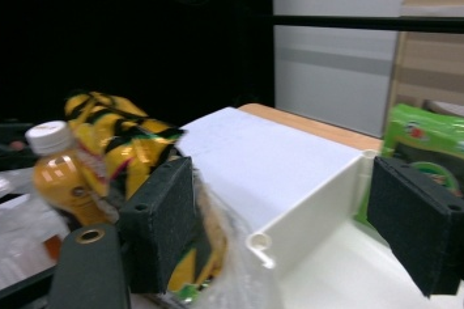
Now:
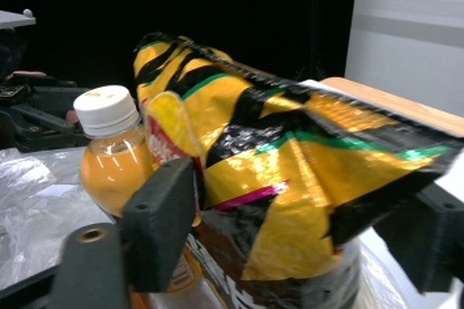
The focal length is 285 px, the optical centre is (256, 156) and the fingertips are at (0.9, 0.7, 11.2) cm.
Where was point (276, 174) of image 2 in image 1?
[130, 154]
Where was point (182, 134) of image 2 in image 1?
[92, 144]
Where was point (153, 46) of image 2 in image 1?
[77, 97]
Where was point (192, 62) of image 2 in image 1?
[96, 107]
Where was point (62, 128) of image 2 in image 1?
[7, 152]
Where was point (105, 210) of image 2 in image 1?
[53, 204]
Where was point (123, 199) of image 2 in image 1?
[66, 194]
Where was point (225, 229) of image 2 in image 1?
[115, 186]
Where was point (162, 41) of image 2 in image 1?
[83, 92]
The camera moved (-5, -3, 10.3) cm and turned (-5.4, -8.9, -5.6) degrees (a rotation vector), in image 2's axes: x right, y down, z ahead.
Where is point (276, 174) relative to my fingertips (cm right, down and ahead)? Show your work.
Match in image 1: (130, 154)
Lens distortion: small
Corrected for the turn = (130, 154) rotated by (5.4, 8.9, 5.6) degrees = (181, 118)
Shift in x = 181 − 276 = -95 px
Pixels from centre = 181 − 256 = -75 px
Depth = (focal length × move right − pixels from centre × move ahead) / shift = (285 × (-5) − (-75) × 10.3) / (-95) = (-1425 − (-772.5)) / (-95) = -652.5 / (-95) = 6.9 cm
Right of the camera = (x − centre x) × depth / focal length = (276 − 256) × 6.9 / 285 = 0.5 cm
Down from the camera = (y − centre y) × depth / focal length = (174 − 156) × 6.9 / 285 = 0.4 cm
Offset = (right, down, depth) − fingertips = (0.5, 0.4, 6.9) − (0.9, 0.7, 11.2) = (-0.4, -0.3, -4.3) cm
Between the fingers? maybe
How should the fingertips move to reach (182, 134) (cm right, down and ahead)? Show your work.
Match in image 1: (92, 144)
Lens distortion: small, but the parallax is too slight for a reliable depth
Depth by eye ≈ 8.9 cm
Right of the camera = (x − centre x) × depth / focal length = (182 − 256) × 8.9 / 285 = -2.3 cm
Down from the camera = (y − centre y) × depth / focal length = (134 − 156) × 8.9 / 285 = -0.7 cm
Offset = (right, down, depth) − fingertips = (-2.3, -0.7, 8.9) − (0.9, 0.7, 11.2) = (-3.2, -1.4, -2.3) cm
Between the fingers? no
